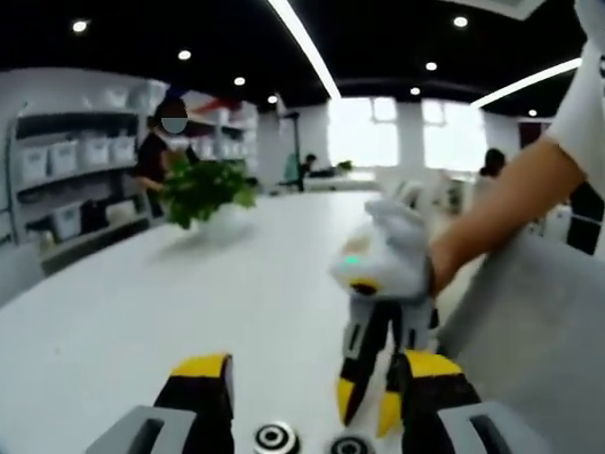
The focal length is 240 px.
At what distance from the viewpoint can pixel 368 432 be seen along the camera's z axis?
163 mm

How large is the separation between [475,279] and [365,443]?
0.749 feet

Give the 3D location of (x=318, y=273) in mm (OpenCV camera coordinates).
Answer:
(35, 101, 521)

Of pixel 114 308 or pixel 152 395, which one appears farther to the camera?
pixel 114 308

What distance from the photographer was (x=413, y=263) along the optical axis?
0.550 ft

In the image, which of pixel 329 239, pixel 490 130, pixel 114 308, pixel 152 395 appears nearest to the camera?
pixel 152 395

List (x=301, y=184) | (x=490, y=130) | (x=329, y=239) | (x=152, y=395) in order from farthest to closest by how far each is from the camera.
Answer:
(x=490, y=130) > (x=301, y=184) > (x=329, y=239) > (x=152, y=395)

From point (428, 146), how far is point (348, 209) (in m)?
4.306

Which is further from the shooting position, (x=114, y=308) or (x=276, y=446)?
(x=114, y=308)

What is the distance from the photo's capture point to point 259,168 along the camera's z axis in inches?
203.55

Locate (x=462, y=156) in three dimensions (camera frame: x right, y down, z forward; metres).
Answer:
(3.347, -1.559, 4.193)

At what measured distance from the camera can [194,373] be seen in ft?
0.265

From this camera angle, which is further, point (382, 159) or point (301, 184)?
point (382, 159)

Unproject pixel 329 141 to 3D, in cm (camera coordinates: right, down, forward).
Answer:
(57.4, -184.0, 497.3)

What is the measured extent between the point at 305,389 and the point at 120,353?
0.965 ft

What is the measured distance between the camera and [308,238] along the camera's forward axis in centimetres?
78.3

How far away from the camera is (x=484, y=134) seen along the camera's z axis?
3.939m

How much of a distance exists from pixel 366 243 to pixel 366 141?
5.096 metres

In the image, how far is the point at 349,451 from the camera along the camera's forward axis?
133mm

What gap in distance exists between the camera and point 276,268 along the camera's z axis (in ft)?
1.867

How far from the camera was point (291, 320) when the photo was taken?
1.195 ft

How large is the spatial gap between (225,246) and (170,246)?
9.56 inches

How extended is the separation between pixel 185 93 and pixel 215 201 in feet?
11.222
